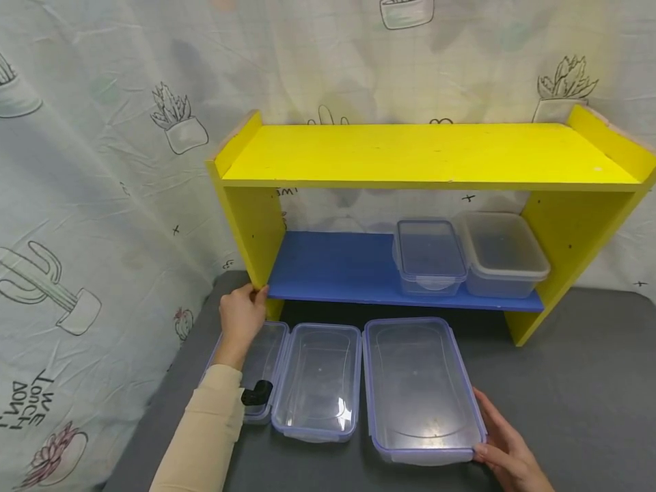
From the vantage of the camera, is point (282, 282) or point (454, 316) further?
point (454, 316)

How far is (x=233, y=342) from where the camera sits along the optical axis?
0.488m

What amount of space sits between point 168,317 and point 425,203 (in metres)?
0.560

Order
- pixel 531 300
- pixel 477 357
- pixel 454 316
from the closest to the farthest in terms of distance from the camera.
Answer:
pixel 531 300
pixel 477 357
pixel 454 316

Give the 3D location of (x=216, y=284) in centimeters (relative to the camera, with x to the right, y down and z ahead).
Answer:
(-28.3, 11.0, 81.8)

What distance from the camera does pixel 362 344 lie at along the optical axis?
0.569m

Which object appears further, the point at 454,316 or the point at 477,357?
the point at 454,316

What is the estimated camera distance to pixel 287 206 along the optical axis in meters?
0.686

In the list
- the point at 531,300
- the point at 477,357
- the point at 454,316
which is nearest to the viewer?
the point at 531,300

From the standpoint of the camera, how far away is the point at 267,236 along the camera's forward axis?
0.605m

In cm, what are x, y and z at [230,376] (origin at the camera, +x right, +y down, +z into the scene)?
(-14.0, 20.7, 46.0)

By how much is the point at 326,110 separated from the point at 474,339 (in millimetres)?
565

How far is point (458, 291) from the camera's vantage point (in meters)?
0.566

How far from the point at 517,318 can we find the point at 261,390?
1.791 feet

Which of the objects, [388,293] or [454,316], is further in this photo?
[454,316]

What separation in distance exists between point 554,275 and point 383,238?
0.320 metres

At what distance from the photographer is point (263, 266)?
59.6 centimetres

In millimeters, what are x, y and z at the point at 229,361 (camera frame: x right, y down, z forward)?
(-146, 189, 472)

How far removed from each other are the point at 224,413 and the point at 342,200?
450mm

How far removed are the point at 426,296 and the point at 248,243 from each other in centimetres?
32.5

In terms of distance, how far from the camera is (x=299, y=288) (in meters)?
0.590

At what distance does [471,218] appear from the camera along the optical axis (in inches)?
23.22

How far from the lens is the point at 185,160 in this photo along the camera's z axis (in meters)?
0.591
